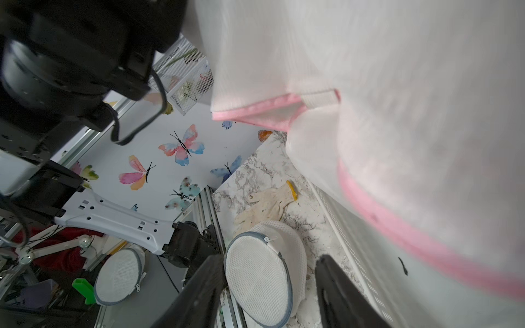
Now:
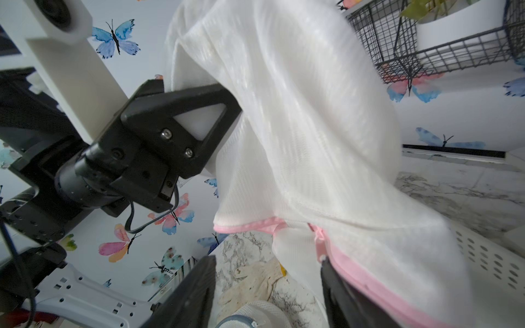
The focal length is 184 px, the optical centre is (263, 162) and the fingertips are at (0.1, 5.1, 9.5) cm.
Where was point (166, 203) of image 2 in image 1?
[142, 84]
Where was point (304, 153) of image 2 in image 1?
out of view
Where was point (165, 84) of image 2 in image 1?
out of view
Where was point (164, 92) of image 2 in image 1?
out of view
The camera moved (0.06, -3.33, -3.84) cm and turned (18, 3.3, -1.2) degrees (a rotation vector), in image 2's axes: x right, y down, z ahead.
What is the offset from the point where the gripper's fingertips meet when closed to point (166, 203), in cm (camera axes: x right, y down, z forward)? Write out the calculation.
In image 1: (142, 84)
Lens distortion: small, but non-square pixels can throw off triangulation
Depth ~ 13.6 cm
Right of the camera ~ -7.2 cm
Down from the camera ~ 2.8 cm
Offset = (right, down, depth) - fingertips = (-7.2, 2.8, 13.6) - (0.1, 5.1, 9.5) = (-7.3, -2.3, 4.1) cm
If I closed now, would that point be between the fingertips? no
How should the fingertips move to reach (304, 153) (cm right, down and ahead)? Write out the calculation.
In image 1: out of view, so can't triangulate
Depth ~ 7.5 cm
Right of the camera = (x - centre x) * depth / focal length = (304 - 263) * 7.5 / 184 = 1.7 cm
Down from the camera = (y - centre y) * depth / focal length = (153 - 162) * 7.5 / 184 = -0.4 cm
Offset = (right, down, depth) - fingertips = (1.7, -0.4, 7.5) - (0.1, 5.1, 9.5) = (1.6, -5.5, -2.0) cm
If I closed now, would that point be between the fingertips? no
